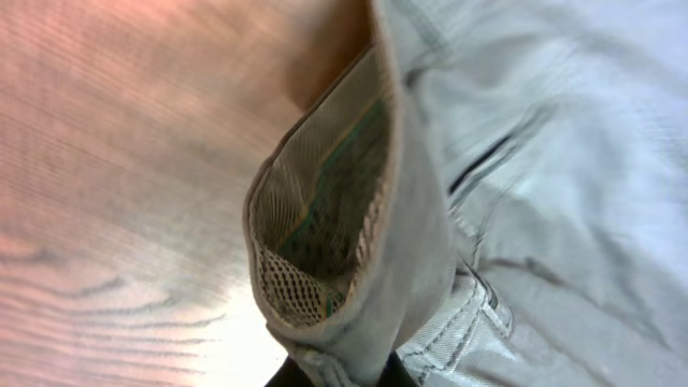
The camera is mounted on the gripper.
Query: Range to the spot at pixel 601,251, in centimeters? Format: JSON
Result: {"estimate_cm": 22.7}
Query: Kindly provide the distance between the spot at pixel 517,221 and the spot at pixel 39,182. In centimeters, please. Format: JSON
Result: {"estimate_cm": 26.5}
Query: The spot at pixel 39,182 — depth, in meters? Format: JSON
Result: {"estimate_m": 0.173}
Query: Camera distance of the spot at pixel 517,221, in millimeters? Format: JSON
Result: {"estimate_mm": 217}
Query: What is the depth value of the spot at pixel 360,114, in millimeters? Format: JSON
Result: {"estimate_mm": 169}
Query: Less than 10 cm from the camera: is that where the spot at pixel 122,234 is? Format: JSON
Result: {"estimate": false}
